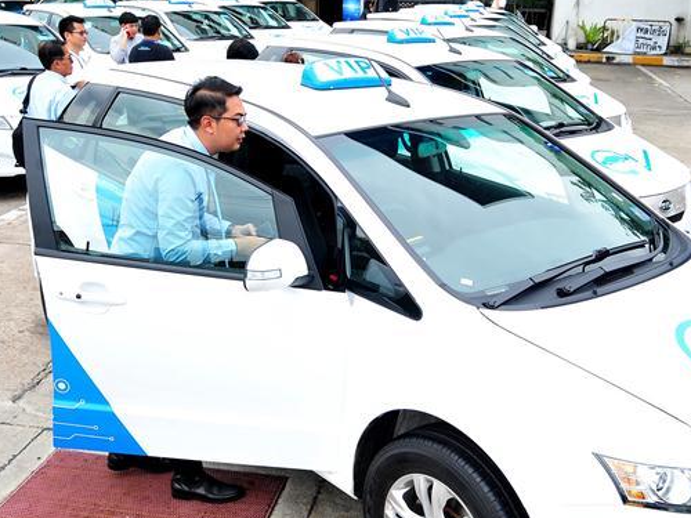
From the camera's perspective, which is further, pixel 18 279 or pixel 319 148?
pixel 18 279

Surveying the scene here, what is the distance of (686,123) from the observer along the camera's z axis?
13999mm

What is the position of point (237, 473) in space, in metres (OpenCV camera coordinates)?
(-0.50, 1.00, 4.00)

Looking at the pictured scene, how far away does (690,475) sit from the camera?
2390 millimetres

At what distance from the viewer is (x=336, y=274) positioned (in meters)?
3.06

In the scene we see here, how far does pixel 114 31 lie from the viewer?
12316 millimetres

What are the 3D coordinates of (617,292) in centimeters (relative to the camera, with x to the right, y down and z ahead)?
(97, 12, 303)

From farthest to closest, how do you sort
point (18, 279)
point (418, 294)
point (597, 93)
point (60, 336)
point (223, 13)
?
point (223, 13) → point (597, 93) → point (18, 279) → point (60, 336) → point (418, 294)

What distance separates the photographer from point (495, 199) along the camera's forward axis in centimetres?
345

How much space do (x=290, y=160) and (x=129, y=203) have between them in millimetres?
661

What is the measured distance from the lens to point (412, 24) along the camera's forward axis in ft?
34.0

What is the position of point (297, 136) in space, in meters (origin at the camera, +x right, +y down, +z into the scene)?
(-0.18, -0.47, 3.27)

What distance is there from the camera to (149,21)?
9099 mm

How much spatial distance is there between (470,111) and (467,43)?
20.3ft

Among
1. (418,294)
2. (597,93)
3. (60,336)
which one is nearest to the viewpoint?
(418,294)

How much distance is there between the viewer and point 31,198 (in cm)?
351

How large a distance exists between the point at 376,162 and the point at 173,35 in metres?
9.89

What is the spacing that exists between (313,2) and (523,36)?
17.6m

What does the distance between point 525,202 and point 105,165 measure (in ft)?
5.72

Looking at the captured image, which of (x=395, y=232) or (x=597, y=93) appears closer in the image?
(x=395, y=232)

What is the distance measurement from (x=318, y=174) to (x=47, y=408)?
2.38 m

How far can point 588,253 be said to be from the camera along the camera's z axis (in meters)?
3.26

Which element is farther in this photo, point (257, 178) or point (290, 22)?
point (290, 22)
